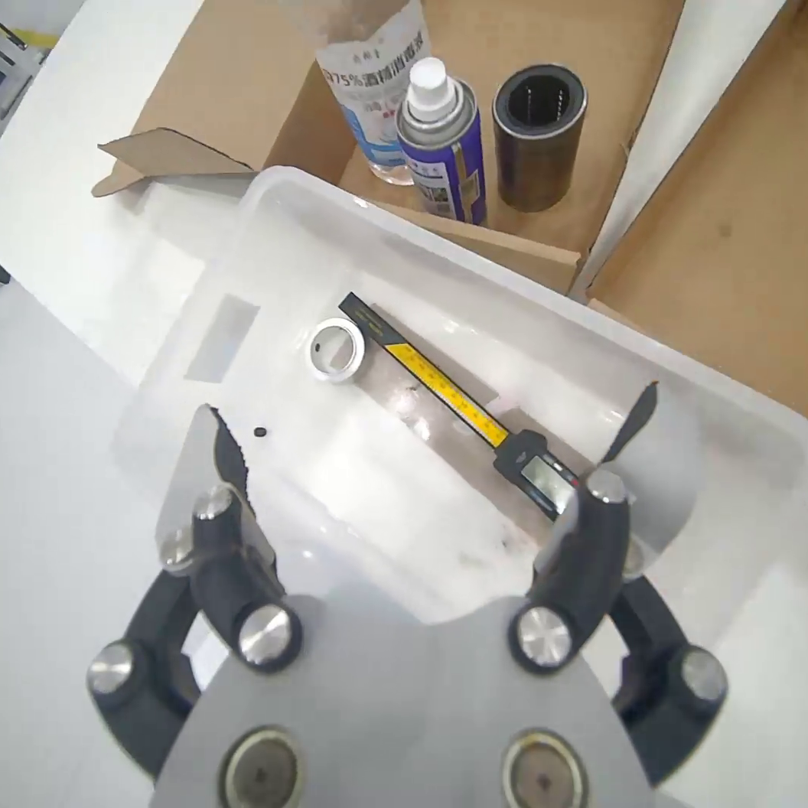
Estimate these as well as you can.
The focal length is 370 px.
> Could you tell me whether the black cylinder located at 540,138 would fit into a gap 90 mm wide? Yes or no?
yes
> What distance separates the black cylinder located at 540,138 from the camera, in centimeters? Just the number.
19.1
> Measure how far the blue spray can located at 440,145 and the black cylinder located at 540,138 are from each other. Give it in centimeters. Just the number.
5.7
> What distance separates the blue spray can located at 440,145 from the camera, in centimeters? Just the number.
18.1
